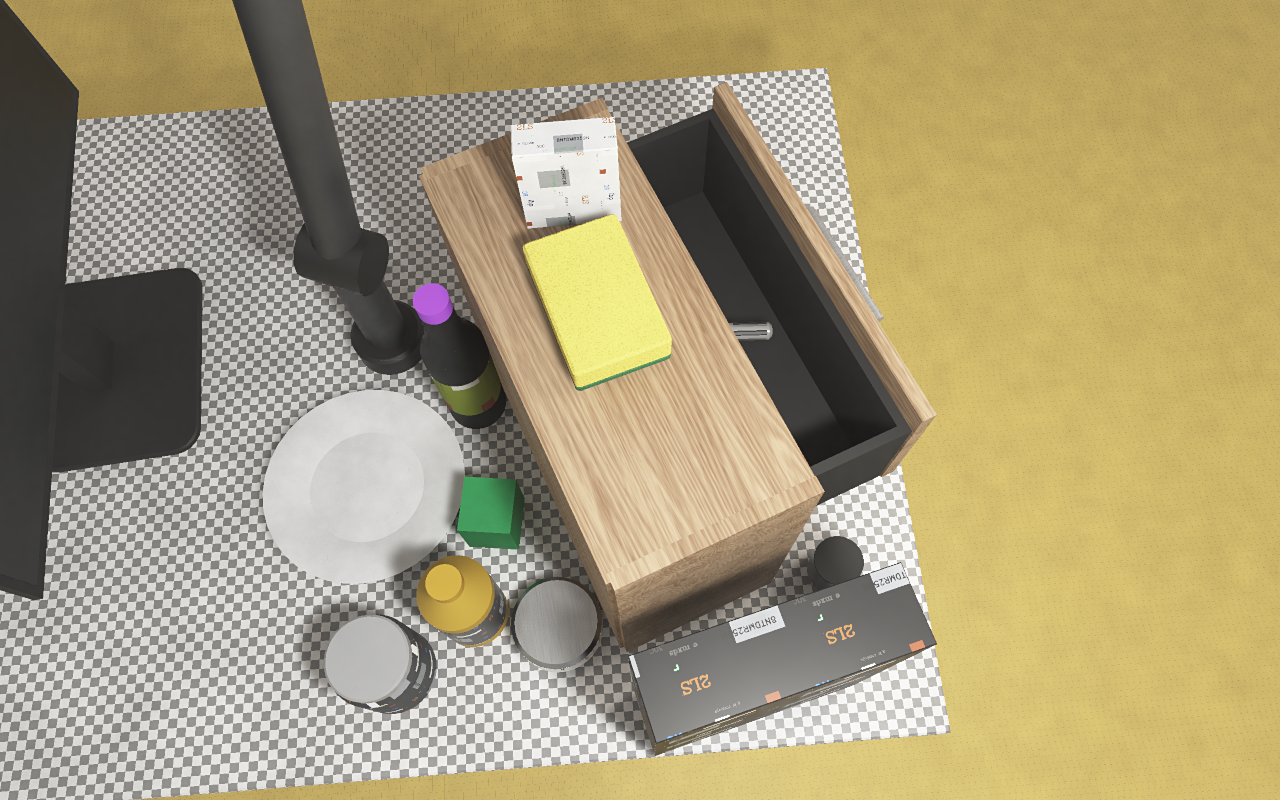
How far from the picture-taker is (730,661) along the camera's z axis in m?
0.63

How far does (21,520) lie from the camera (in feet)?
2.63

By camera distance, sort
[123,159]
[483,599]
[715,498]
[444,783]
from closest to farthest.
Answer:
1. [715,498]
2. [483,599]
3. [123,159]
4. [444,783]

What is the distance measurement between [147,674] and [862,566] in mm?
684

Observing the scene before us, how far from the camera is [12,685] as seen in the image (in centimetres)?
90.7

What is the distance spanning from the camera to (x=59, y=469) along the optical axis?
0.98 m

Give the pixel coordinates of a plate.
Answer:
(363, 486)

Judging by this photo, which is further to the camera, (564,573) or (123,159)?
(123,159)

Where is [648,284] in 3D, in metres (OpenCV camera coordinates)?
(0.006, -0.085, 0.704)

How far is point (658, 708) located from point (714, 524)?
0.12 metres

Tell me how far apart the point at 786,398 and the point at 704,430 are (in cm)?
18.7

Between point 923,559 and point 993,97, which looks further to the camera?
point 993,97

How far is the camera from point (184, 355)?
102.2 cm

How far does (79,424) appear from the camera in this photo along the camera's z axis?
39.14 inches

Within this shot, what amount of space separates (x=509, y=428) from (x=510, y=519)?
5.24 inches

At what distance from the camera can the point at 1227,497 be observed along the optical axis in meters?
1.60

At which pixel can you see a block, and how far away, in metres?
(491,513), 0.896 metres

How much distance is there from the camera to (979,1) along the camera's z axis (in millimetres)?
2007

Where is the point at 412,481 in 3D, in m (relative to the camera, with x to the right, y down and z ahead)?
(-0.231, 0.083, 0.973)
